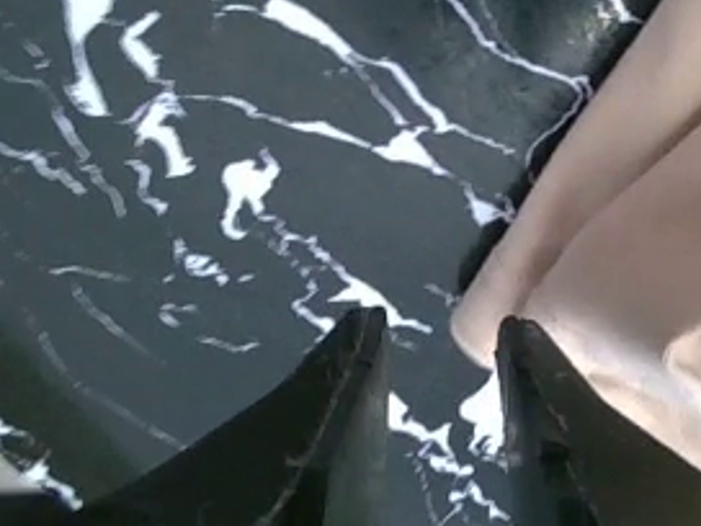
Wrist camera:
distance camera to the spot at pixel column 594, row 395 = 10.6cm
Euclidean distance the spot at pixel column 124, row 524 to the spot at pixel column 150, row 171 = 14.2cm
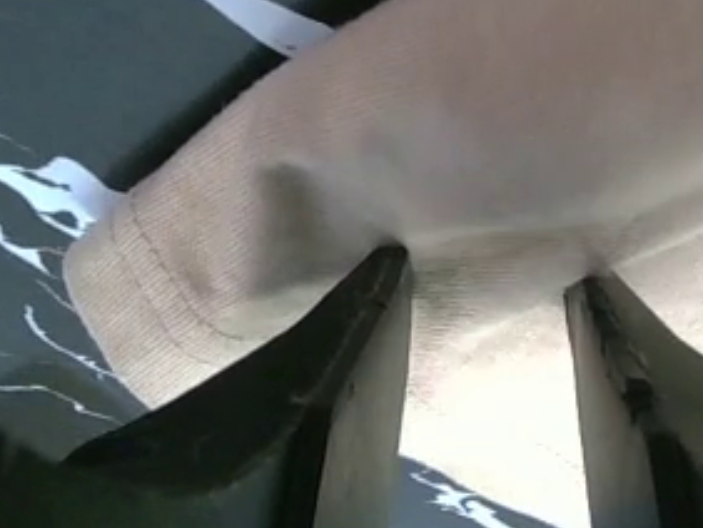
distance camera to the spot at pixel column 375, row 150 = 11.7cm
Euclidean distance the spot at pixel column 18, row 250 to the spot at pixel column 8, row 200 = 1.4cm
